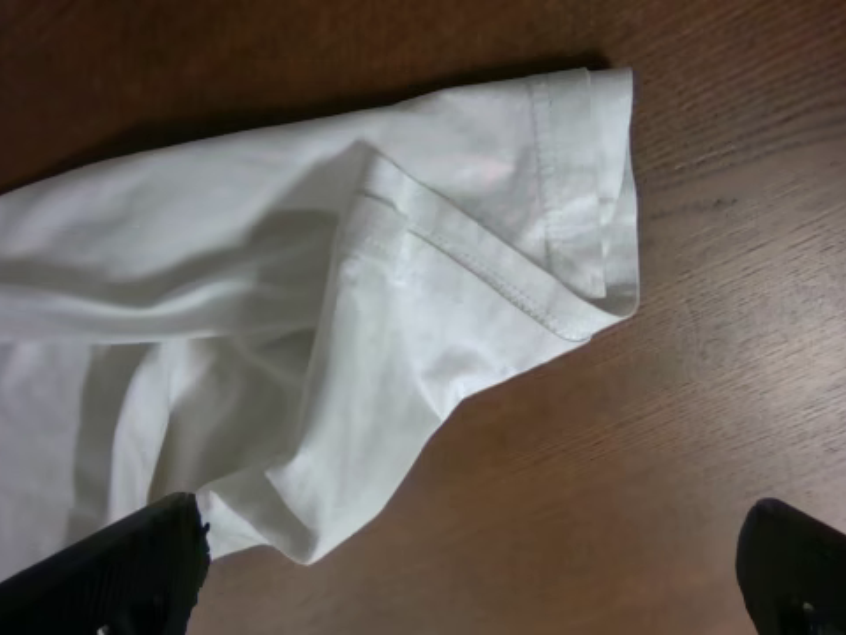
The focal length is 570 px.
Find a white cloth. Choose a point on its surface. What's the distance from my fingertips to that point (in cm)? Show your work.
Where the fingertips would meet: at (471, 525), depth ≈ 9.5 cm
White cloth: at (217, 316), depth ≈ 23.6 cm
Forward = object depth − fingertip depth = 23.6 − 9.5 = 14.1 cm
Right of the fingertips ≈ -10.5 cm
Down from the fingertips ≈ -3.4 cm
Total distance = √(forward² + right² + down²) = √(14.1² + (-10.5)² + (-3.4)²) = 17.9 cm
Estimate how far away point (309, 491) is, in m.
0.218
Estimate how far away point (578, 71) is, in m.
0.199
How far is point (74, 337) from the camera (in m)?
0.240
